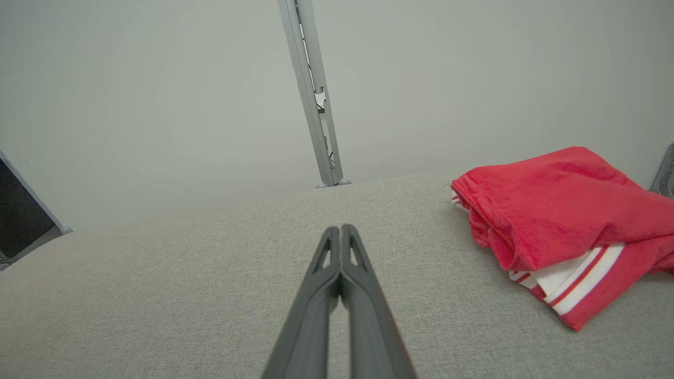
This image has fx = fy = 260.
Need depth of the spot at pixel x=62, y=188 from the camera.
About 853 millimeters.
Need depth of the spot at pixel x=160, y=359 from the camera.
About 232 millimeters.
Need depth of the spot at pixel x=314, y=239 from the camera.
About 338 millimeters.
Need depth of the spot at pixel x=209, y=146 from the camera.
About 757 millimeters.
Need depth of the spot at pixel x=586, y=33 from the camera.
About 566 millimeters.
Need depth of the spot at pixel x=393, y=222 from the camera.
About 346 millimeters.
